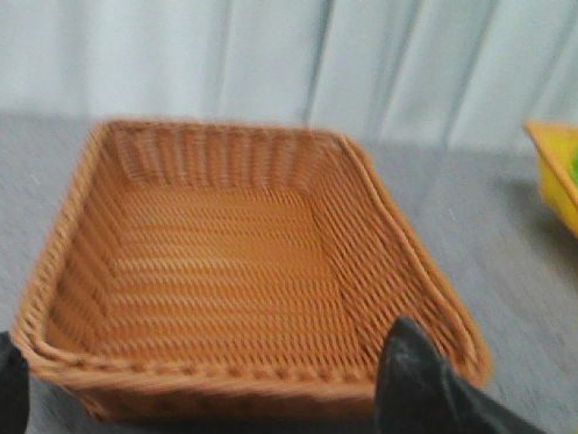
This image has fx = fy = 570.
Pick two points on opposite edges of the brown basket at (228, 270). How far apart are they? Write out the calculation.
Real size ≈ 24.0 cm
Edges: (35, 269), (436, 269)
Size in pixels = 436 - 35 = 401 px
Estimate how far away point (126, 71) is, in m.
0.670
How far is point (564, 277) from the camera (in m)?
0.490
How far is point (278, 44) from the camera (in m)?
0.654
